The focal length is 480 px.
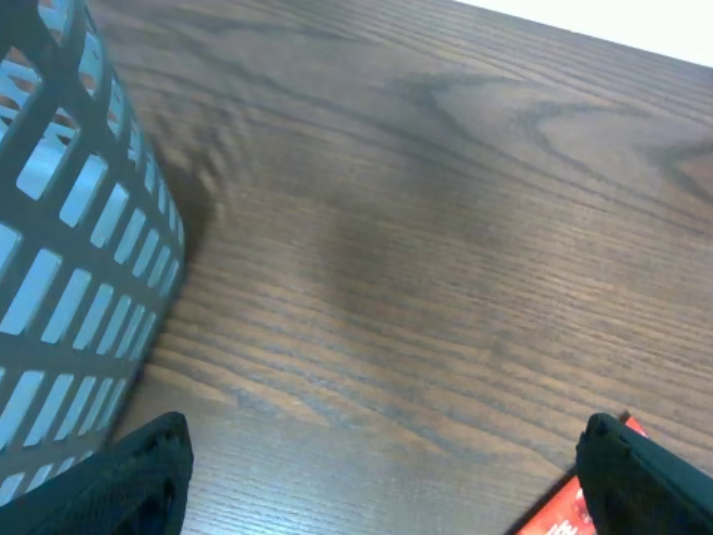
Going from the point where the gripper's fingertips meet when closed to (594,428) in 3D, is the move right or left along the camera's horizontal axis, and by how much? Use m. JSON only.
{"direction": "right", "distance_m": 0.040}

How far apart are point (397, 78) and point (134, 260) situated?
0.827ft

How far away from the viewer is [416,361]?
31.4 cm

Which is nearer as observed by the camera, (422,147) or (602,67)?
(422,147)

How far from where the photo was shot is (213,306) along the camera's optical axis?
320 millimetres

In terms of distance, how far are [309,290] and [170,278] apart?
0.289 ft

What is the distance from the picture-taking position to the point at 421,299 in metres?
0.326

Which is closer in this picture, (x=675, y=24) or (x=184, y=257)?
(x=184, y=257)

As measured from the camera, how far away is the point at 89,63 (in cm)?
14.8

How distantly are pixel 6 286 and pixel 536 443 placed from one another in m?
0.288

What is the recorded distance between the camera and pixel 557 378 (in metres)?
0.313

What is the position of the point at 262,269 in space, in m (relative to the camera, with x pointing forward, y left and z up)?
(0.328, 0.063, -0.001)

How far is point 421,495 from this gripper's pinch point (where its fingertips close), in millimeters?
224

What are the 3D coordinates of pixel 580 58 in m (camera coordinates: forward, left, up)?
(0.391, -0.187, 0.175)

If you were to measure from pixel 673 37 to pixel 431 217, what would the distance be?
0.263 meters

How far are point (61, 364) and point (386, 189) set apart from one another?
0.756ft

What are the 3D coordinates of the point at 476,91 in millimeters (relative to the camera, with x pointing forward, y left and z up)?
(377, -95, 140)

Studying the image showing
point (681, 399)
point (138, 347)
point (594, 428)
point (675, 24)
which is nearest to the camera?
point (594, 428)

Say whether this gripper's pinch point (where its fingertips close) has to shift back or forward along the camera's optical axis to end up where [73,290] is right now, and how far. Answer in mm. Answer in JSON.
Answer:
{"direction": "forward", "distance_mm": 81}

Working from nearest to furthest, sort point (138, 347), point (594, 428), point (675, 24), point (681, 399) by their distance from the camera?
point (594, 428) → point (138, 347) → point (681, 399) → point (675, 24)

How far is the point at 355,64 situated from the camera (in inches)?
14.97

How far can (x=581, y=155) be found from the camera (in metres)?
0.364

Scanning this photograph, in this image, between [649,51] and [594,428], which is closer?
[594,428]

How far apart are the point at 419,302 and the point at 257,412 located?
12.5cm

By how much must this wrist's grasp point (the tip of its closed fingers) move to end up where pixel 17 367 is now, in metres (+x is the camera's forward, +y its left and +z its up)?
(0.062, 0.111, 0.002)

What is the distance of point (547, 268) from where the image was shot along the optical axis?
335mm

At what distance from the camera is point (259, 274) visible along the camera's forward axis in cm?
32.7
